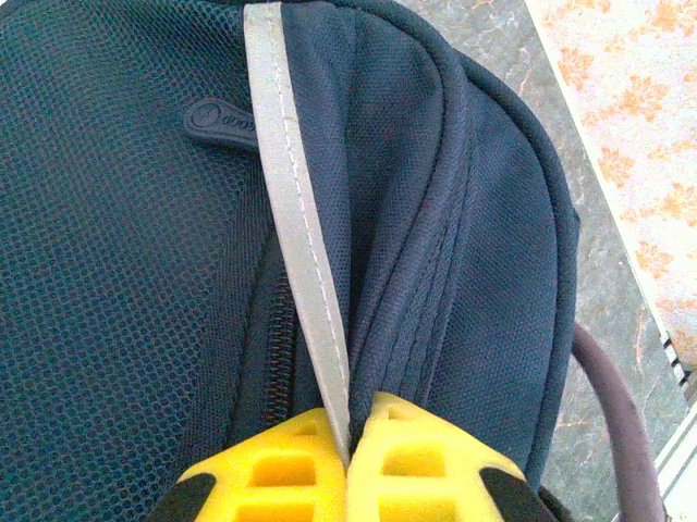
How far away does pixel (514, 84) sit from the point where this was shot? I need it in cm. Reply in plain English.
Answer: The depth at pixel (514, 84) is 46.3 centimeters.
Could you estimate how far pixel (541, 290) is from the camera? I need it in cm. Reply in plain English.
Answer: Pixel (541, 290) is at a depth of 12.9 centimeters.
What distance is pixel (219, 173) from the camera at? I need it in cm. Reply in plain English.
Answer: Pixel (219, 173) appears at a camera distance of 13.0 centimeters.
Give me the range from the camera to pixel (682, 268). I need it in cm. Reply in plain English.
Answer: The camera sees pixel (682, 268) at a depth of 55.8 centimeters.
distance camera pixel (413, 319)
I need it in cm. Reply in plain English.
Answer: Seen from the camera, pixel (413, 319) lies at a depth of 10.1 centimeters.
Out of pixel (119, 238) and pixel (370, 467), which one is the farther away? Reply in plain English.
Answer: In terms of distance to the camera, between pixel (119, 238) and pixel (370, 467) the larger belongs to pixel (119, 238).
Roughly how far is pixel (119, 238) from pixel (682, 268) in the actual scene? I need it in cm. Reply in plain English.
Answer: The segment joining pixel (119, 238) and pixel (682, 268) has a length of 67.1 centimeters.
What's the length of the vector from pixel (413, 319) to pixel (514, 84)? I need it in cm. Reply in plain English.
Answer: A string stretched from pixel (413, 319) to pixel (514, 84) would measure 45.0 centimeters.
